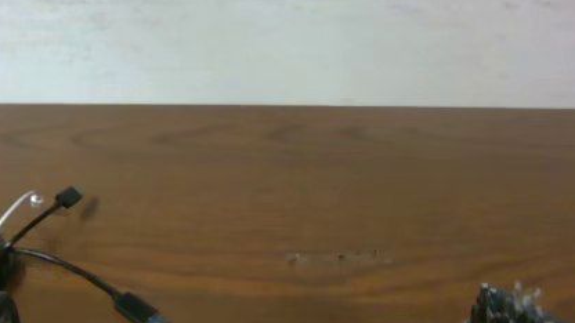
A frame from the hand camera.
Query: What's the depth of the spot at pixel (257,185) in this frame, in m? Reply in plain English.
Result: The range from the camera to the spot at pixel (257,185) is 0.449 metres.
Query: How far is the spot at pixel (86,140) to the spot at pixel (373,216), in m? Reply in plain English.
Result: The estimated distance from the spot at pixel (373,216) to the spot at pixel (86,140) is 0.345 metres.
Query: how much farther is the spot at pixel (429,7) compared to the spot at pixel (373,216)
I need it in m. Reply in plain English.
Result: The extra depth of the spot at pixel (429,7) over the spot at pixel (373,216) is 0.159 metres.
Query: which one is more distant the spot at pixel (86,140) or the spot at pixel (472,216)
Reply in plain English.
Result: For the spot at pixel (86,140) versus the spot at pixel (472,216), the deeper object is the spot at pixel (86,140).
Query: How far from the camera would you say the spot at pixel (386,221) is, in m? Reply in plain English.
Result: From the lens, the spot at pixel (386,221) is about 0.406 metres away.
